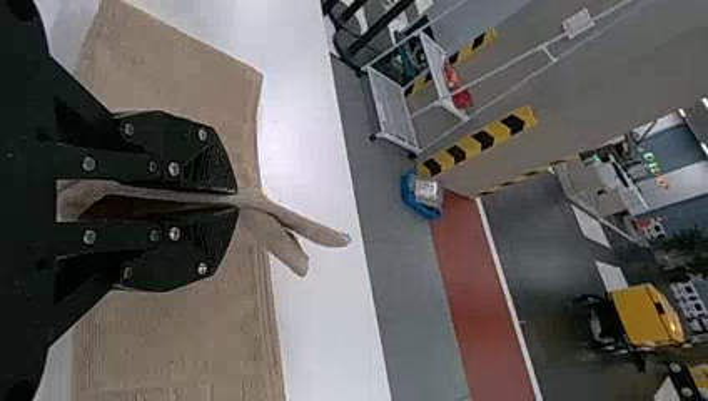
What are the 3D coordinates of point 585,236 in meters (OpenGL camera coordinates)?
(3.650, -0.605, -5.819)

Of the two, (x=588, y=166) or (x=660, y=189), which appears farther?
(x=660, y=189)

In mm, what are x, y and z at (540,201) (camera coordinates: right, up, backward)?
(2302, -30, -4600)

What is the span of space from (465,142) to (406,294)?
1.007 metres

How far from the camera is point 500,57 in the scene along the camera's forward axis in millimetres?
2180

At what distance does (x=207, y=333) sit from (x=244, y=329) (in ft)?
0.114

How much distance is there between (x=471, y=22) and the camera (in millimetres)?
2343

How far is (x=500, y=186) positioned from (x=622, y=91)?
3.532ft

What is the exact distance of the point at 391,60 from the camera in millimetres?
2797

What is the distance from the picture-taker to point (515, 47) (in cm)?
212.1

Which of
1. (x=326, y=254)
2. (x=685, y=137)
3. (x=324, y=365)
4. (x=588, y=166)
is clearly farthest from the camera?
(x=685, y=137)

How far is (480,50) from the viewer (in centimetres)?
228.0

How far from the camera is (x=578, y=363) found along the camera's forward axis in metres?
3.317

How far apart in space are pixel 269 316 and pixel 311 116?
0.318 m

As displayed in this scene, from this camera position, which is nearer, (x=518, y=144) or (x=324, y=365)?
(x=324, y=365)

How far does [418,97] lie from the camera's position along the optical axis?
255.0 centimetres

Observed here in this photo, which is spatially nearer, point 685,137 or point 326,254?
point 326,254

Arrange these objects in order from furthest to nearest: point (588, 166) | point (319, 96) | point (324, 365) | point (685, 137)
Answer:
point (685, 137), point (588, 166), point (319, 96), point (324, 365)

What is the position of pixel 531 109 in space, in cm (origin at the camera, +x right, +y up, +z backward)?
(95.5, 49.6, -199.9)

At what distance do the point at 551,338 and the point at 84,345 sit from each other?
355.4 cm

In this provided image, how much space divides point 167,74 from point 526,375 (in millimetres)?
2835

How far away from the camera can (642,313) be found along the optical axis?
11.815ft

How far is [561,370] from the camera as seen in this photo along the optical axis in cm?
296.4
